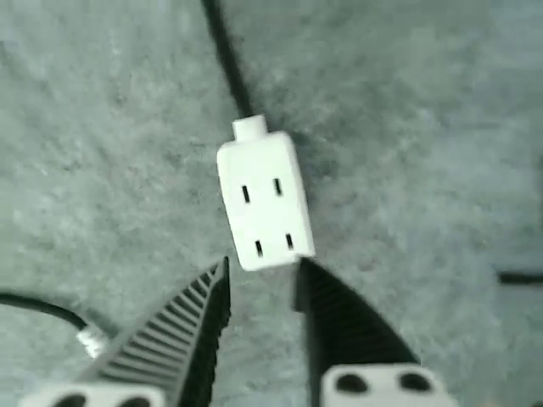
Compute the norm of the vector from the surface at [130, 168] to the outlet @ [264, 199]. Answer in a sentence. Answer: The distance of the surface at [130, 168] from the outlet @ [264, 199] is about 0.057 meters.
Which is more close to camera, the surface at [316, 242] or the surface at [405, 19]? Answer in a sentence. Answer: Of the surface at [316, 242] and the surface at [405, 19], the lower depth value goes to the surface at [405, 19].
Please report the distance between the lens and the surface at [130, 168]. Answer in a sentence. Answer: The surface at [130, 168] has a depth from the camera of 0.153 meters.
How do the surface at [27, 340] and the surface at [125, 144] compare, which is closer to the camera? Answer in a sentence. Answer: Weighing the surface at [27, 340] against the surface at [125, 144] for camera distance, the nearer is the surface at [125, 144].
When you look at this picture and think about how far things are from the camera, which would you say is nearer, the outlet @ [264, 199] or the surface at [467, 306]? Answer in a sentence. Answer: Looking at the outlet @ [264, 199] and the surface at [467, 306], the camera sits closer to the outlet @ [264, 199].
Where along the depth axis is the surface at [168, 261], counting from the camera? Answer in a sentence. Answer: The distance from the camera to the surface at [168, 261] is 0.170 meters.
